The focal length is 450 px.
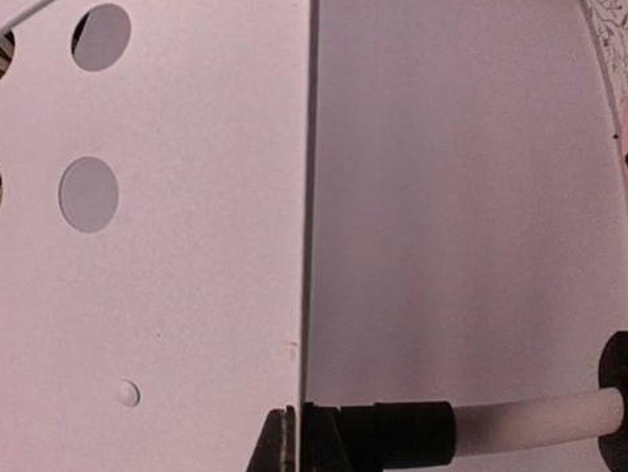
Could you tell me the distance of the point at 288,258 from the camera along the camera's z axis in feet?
0.339

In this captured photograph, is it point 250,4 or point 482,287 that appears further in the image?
point 482,287

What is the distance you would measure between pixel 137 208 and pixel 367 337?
0.513 m

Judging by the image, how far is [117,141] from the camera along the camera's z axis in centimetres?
10.8

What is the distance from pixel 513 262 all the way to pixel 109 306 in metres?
0.584

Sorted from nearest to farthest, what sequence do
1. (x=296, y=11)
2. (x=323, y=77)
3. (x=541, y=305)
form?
(x=296, y=11) < (x=541, y=305) < (x=323, y=77)

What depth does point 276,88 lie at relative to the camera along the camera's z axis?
102mm

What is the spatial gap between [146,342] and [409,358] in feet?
1.693

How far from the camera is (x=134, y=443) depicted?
11.3 cm

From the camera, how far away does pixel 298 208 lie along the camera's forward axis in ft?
0.335

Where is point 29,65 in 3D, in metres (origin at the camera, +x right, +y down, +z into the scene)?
(-0.084, -0.049, 0.109)

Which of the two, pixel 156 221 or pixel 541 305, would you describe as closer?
pixel 156 221

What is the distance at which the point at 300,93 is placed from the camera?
0.100 meters

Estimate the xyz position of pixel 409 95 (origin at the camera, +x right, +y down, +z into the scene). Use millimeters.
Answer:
(147, -212, 656)

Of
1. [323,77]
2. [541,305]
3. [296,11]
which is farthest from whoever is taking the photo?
[323,77]

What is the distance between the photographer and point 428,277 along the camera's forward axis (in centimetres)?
59.8

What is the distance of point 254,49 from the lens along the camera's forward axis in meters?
0.102

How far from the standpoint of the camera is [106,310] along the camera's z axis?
0.365 feet

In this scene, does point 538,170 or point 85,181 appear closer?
point 85,181

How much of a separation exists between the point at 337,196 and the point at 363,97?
0.527 feet

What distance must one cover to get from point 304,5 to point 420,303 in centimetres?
53.3

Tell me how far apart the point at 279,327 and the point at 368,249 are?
515 millimetres

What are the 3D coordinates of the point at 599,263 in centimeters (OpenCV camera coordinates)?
(42.0, 4.9, 57.8)
